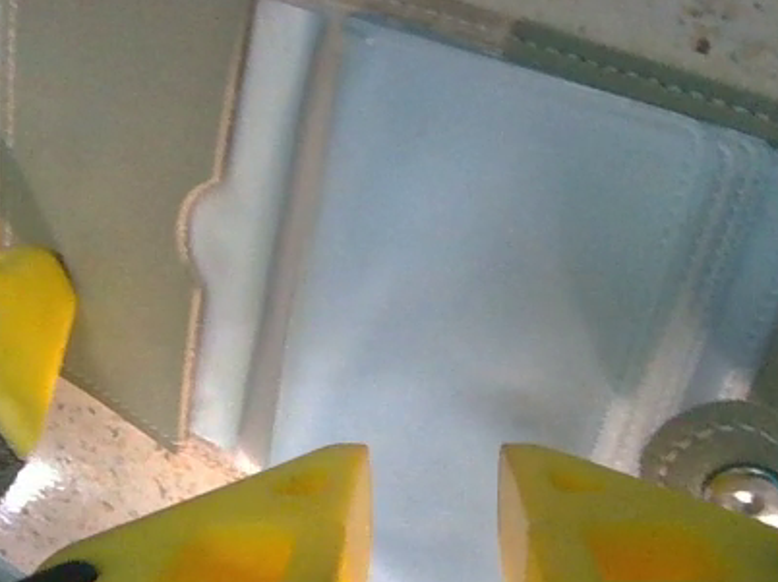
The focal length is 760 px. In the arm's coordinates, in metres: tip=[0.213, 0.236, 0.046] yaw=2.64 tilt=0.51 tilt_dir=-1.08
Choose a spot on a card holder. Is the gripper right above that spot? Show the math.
Card holder: at (434, 231)
Where the gripper would land: (517, 383)
Error right in the picture ~ -0.015 m
Error up in the picture ~ 0.024 m
Picture right, in the arm's axes = (cos(yaw), sin(yaw)) = (cos(2.64), sin(2.64)) = (-0.877, 0.481)
Picture up, in the arm's axes = (-sin(yaw), cos(yaw)) = (-0.481, -0.877)
Move = error right * picture right + error up * picture up = -0.015 * (-0.877, 0.481) + 0.024 * (-0.481, -0.877) = (0.002, -0.028) m
Target = tip + move = (0.213, 0.236) + (0.002, -0.028) = (0.215, 0.208) m
Length of the move = sqrt(0.002**2 + (-0.028)**2) = 0.028 m
Lined up (within 0.02 m)? 0.028 >= 0.02, so no
